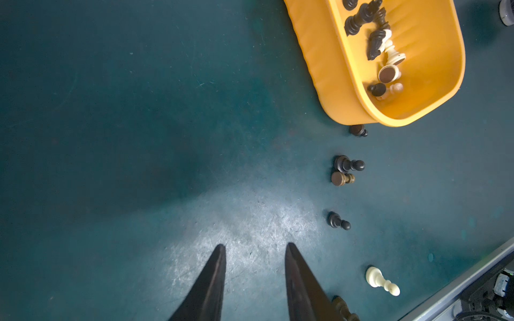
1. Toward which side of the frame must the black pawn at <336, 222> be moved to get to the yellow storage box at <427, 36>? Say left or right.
Right
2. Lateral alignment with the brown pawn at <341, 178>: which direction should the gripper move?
Right
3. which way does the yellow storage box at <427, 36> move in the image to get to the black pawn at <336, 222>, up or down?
Down
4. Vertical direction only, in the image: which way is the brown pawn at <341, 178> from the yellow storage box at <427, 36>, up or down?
Down
